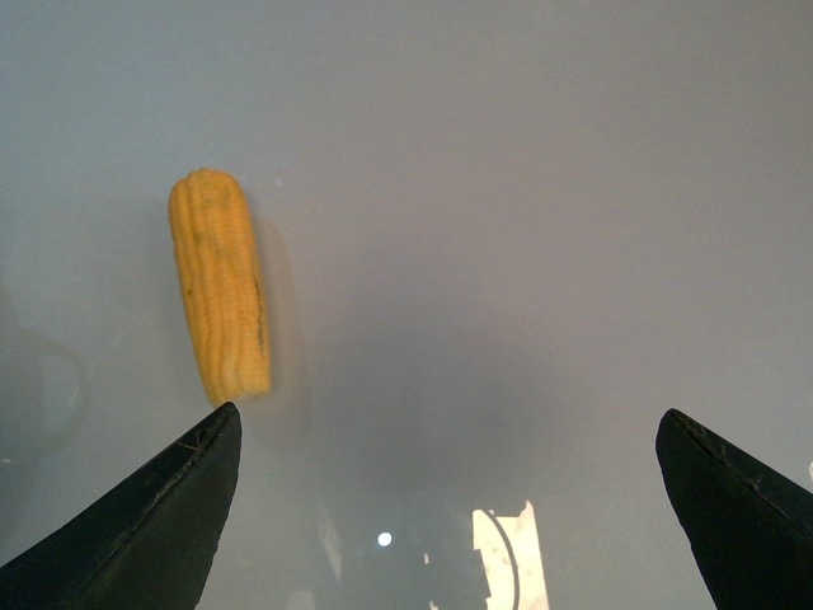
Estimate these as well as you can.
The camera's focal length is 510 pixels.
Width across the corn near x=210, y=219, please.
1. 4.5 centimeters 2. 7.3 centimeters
1. 4.5 centimeters
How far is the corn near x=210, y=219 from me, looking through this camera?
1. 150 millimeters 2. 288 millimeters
2. 288 millimeters
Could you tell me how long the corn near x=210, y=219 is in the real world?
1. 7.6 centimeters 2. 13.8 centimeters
2. 13.8 centimeters
